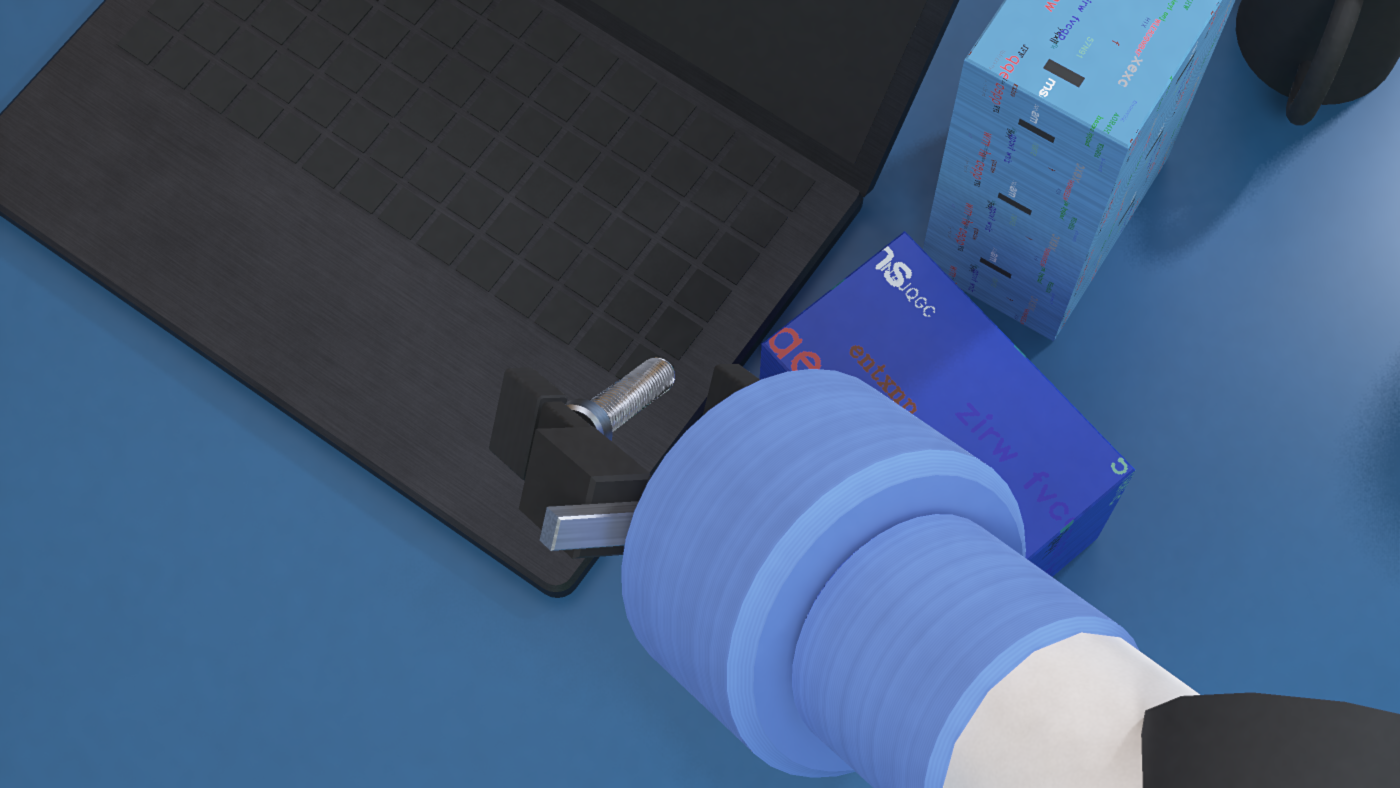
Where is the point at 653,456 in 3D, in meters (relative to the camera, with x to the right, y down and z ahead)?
(-0.017, 0.023, 0.826)

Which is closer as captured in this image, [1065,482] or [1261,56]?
[1065,482]

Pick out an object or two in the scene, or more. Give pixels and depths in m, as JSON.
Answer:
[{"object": "mug", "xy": [1295, 40], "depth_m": 0.858}]

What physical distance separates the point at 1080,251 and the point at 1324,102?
0.174m

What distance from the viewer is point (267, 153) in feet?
2.858

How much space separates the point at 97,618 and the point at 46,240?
5.98 inches

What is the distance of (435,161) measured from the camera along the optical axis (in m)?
0.869

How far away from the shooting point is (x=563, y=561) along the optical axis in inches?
31.95

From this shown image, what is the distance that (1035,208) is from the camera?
772 millimetres

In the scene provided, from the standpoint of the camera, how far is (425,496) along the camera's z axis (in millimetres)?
821

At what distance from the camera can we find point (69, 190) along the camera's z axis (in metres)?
0.866

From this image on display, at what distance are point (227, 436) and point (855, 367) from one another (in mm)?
247

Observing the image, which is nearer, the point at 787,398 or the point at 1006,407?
the point at 787,398

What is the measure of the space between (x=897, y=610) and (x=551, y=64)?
1.595ft

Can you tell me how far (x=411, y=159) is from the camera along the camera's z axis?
2.851 feet

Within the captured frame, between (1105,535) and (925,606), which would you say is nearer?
(925,606)

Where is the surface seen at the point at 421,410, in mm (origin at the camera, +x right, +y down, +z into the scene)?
(-105, 6, 833)

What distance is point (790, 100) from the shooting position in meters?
0.860
